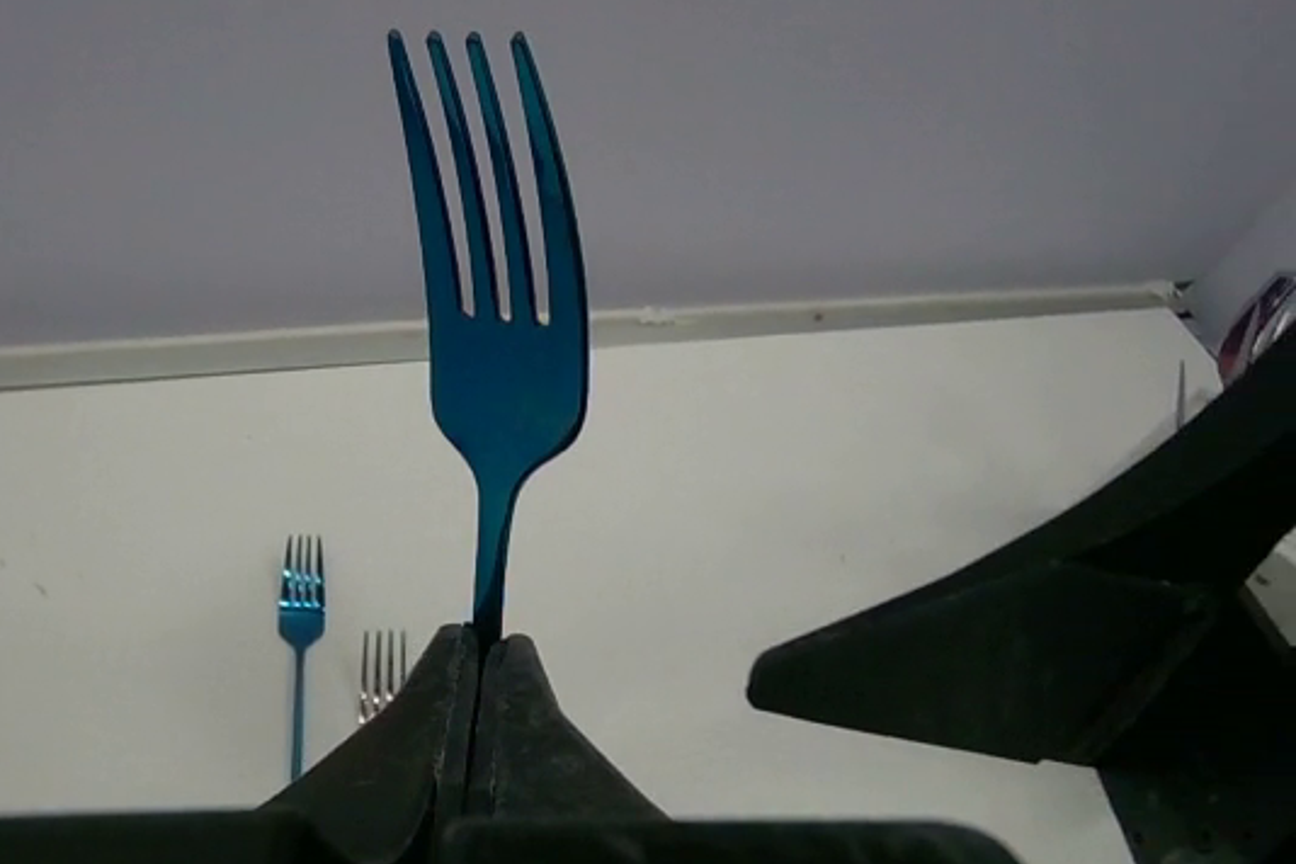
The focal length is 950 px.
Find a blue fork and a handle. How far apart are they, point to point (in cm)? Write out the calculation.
Blue fork: at (510, 372), depth ≈ 13.7 cm
Handle: at (302, 649), depth ≈ 48.7 cm
Offset across the image ≈ 13.8 cm
Depth offset = 48.7 − 13.7 = 35.0 cm
Distance = √(offset across the image² + depth offset²) = √(13.8² + 35.0²) = 37.6 cm
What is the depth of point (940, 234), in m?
0.72
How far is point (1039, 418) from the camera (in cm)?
71.6
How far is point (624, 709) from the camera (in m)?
0.51
